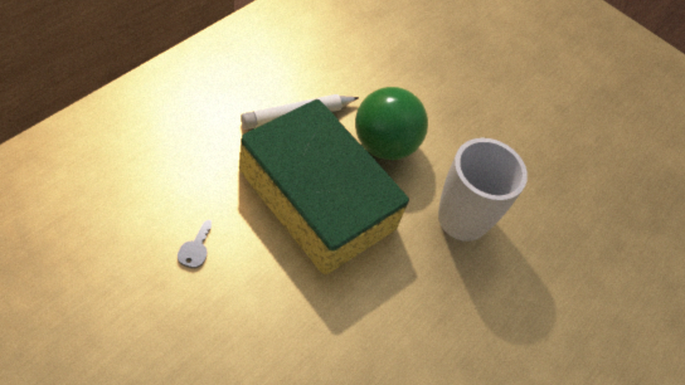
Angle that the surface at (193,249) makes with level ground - 0 degrees
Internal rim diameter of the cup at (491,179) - 0.045m
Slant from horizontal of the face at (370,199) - 0 degrees
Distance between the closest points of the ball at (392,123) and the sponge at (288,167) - 0.013m
